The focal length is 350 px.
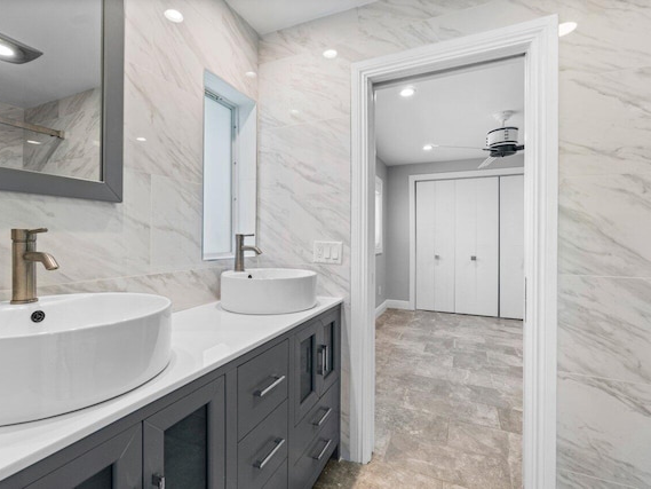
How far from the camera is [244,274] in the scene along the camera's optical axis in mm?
1681

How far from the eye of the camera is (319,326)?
4.97ft

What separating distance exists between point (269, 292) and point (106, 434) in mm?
805

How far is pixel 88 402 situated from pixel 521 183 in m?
5.31

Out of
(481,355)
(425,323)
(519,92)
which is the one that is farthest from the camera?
(425,323)

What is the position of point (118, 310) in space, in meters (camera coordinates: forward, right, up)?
(1.04, -0.64, -0.21)

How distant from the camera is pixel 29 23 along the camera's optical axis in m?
0.96

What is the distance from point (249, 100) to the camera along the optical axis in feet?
6.28

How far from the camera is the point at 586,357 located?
4.47ft

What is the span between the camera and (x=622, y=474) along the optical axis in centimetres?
132

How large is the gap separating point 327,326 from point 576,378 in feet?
3.26

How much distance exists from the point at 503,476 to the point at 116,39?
2.43 metres

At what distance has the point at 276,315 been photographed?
54.8 inches

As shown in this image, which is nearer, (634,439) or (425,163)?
(634,439)

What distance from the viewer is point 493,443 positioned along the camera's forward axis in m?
1.93

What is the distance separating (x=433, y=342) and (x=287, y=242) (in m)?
2.54

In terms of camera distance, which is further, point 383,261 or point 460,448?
point 383,261

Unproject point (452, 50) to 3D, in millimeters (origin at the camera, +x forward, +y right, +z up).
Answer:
(1542, 555, 849)

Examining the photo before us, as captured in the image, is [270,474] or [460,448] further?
[460,448]

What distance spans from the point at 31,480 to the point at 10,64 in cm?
105

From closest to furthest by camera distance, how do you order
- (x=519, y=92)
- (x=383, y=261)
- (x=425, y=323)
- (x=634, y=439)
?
(x=634, y=439) < (x=519, y=92) < (x=425, y=323) < (x=383, y=261)

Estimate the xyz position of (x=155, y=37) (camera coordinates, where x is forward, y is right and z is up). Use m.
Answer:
(1.33, -0.67, 0.81)

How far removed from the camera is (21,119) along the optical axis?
0.95 meters
